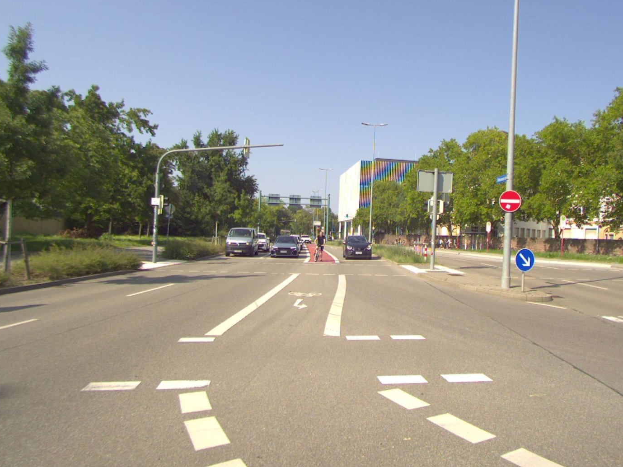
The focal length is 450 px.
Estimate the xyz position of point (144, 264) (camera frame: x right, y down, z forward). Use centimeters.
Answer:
(-734, 133, 1993)

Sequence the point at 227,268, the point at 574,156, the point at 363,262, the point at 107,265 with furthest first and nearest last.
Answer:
the point at 574,156, the point at 363,262, the point at 227,268, the point at 107,265

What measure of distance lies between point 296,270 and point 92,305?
10.5 metres

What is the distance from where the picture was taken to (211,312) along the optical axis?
8.46m

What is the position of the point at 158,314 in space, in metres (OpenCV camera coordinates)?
(-2.79, 1.42, 8.23)

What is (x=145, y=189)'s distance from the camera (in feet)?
115

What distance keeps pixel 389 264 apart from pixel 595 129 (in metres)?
42.7

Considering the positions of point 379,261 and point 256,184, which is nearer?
point 379,261

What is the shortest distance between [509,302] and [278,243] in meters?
20.7

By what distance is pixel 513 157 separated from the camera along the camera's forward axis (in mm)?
68686

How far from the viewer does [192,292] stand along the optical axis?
37.6 ft

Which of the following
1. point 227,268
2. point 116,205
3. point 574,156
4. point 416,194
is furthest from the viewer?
point 416,194

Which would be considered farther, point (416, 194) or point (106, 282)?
point (416, 194)

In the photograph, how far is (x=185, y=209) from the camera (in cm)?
6707

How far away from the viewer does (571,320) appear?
26.4 ft

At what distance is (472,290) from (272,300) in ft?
19.2

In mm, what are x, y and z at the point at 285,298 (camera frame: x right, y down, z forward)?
(-612, 1482, 10529)

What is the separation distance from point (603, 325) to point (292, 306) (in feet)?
18.8

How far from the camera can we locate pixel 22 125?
39.5ft

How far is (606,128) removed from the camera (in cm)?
4852

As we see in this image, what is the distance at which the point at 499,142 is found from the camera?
6496 centimetres

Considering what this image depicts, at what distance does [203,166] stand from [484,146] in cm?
4563

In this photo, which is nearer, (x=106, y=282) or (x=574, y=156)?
(x=106, y=282)
